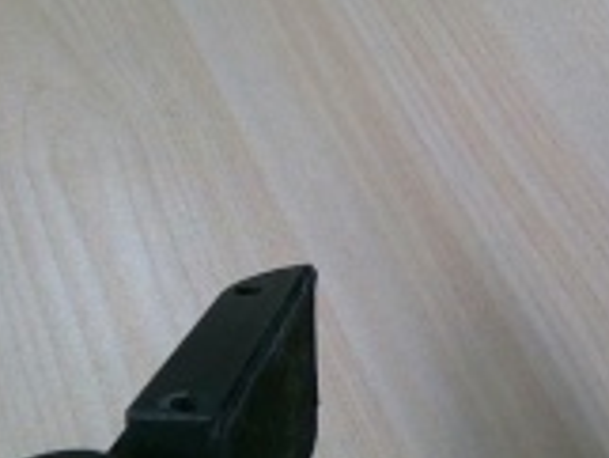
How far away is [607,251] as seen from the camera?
0.149 meters

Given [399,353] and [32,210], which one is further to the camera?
[32,210]

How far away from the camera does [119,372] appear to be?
17.0cm

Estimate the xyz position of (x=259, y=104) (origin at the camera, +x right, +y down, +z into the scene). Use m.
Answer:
(-0.009, -0.026, 0.181)

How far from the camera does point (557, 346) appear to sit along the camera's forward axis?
5.75 inches

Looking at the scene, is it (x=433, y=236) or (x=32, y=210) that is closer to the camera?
(x=433, y=236)

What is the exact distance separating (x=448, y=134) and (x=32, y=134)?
3.66 inches

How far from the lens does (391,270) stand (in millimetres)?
160

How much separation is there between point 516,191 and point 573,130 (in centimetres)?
1.7

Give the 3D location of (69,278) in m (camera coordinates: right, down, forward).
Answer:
(-0.047, 0.010, 0.181)

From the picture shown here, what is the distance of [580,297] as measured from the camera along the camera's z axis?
14.8 centimetres

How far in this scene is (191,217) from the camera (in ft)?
0.581

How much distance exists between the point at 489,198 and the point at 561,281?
0.072ft

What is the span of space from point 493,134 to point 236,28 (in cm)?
6.4

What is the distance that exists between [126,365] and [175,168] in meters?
0.042

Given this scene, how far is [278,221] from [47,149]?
57mm

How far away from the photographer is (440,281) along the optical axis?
0.157m

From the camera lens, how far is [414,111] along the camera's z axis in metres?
0.170

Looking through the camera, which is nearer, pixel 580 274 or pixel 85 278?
pixel 580 274

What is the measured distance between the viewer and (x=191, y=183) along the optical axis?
18.0 centimetres

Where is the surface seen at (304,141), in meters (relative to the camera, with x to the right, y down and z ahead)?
(0.001, -0.018, 0.175)
